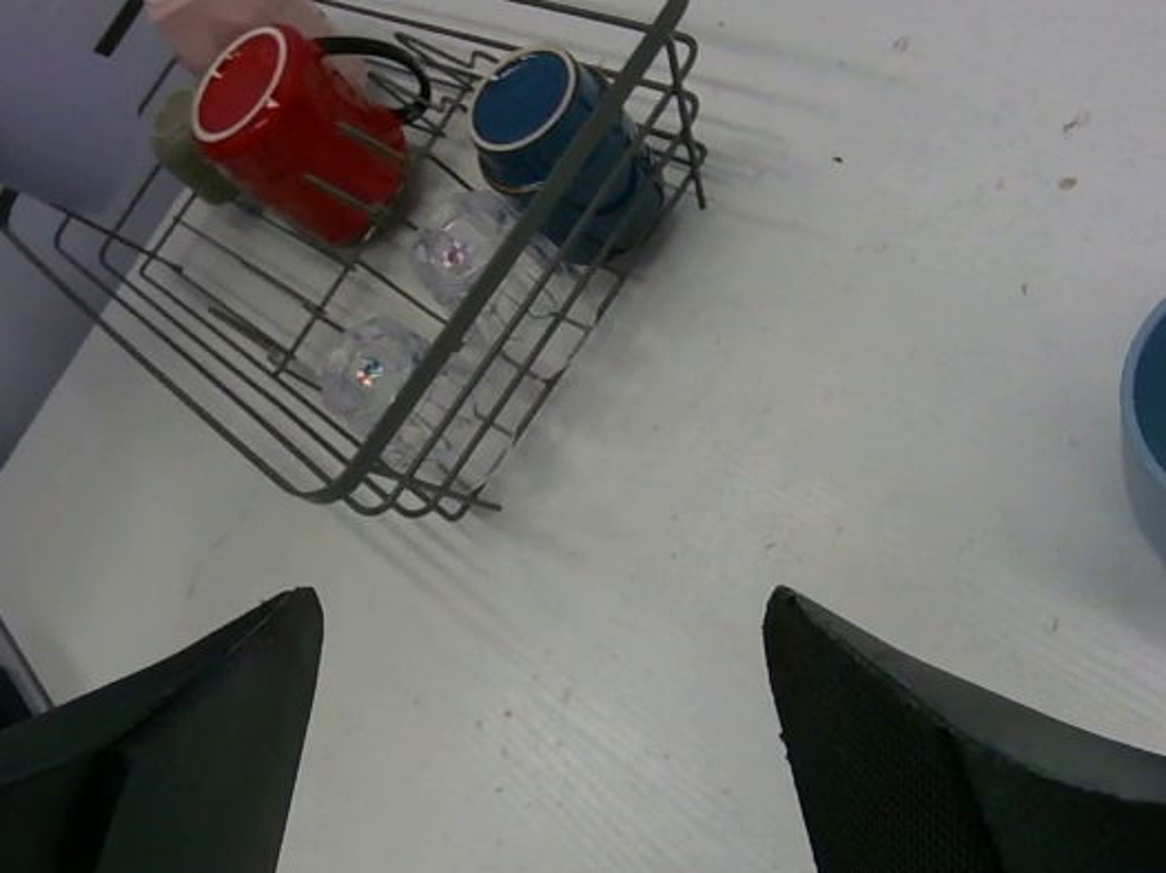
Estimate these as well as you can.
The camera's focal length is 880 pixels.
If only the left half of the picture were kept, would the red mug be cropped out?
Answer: no
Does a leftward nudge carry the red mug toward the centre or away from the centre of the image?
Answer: away from the centre
